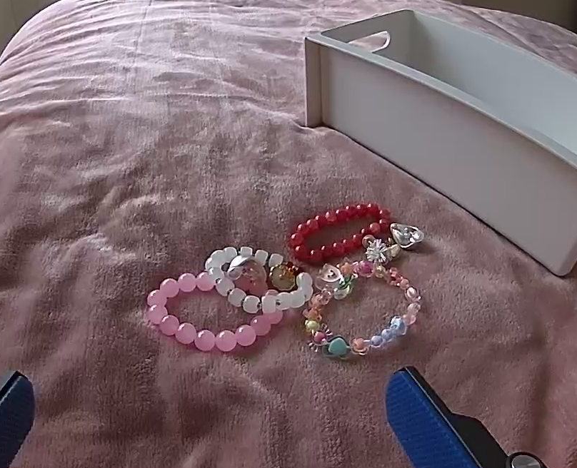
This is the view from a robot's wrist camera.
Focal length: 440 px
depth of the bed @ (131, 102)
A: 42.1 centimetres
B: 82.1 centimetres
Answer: A
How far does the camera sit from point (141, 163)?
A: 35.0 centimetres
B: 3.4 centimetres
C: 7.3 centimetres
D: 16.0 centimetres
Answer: A
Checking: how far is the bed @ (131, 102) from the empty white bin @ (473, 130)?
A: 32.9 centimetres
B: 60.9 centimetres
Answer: A
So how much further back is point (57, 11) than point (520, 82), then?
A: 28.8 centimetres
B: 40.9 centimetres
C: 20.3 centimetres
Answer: A
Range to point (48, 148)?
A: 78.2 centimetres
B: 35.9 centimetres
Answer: B
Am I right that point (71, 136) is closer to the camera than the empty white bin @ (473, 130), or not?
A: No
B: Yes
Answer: A
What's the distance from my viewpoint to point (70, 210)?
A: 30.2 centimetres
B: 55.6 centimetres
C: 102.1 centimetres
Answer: A
